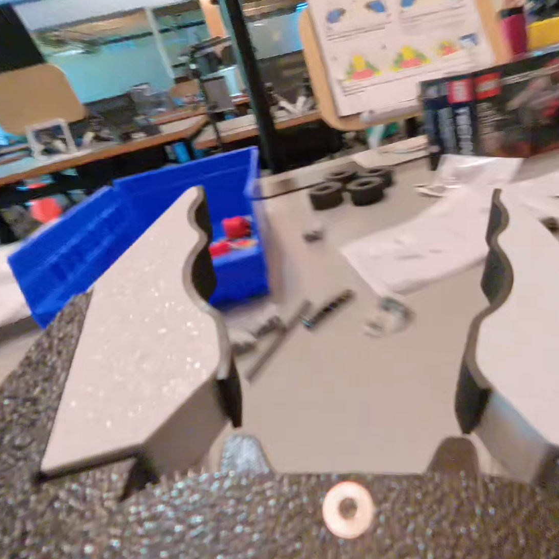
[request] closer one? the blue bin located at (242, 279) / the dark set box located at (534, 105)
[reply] The blue bin.
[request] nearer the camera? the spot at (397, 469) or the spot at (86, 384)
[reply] The spot at (86, 384).
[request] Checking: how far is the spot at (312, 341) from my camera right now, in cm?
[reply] 32.7 centimeters.
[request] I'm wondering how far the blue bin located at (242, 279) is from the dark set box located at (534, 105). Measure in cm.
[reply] 47.9 centimeters.
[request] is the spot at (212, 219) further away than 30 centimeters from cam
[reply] Yes.
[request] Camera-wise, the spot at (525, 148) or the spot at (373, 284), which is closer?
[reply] The spot at (373, 284).
